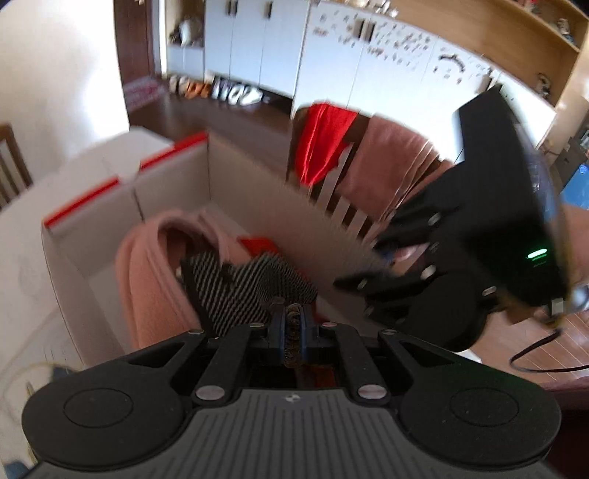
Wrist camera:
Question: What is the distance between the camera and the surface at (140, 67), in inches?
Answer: 84.4 in.

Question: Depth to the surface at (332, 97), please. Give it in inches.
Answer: 65.1 in.

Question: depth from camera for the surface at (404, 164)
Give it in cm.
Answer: 50.7 cm.

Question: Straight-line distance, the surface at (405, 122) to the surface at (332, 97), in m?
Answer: 0.521 m.

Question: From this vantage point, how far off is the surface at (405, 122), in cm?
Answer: 148.5 cm.

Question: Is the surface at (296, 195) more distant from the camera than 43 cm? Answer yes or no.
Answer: No.

